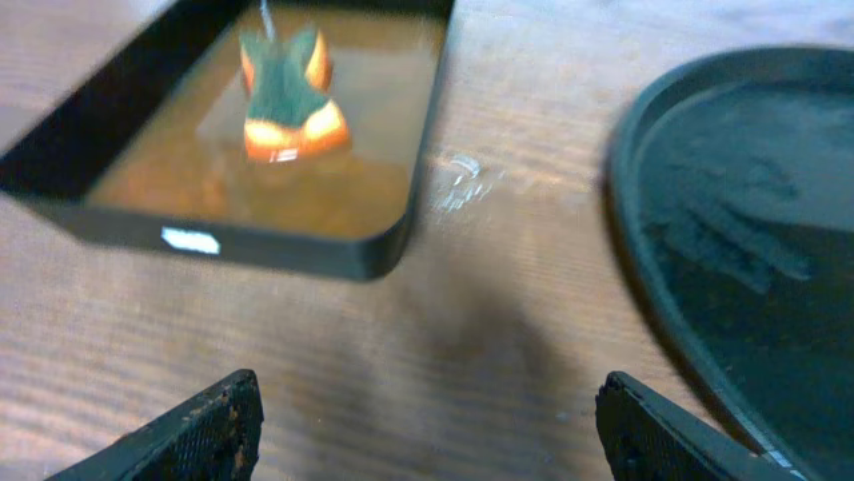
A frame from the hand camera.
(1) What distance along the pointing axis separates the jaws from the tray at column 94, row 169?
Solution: 15.6 centimetres.
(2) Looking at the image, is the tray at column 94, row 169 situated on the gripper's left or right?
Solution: Left.
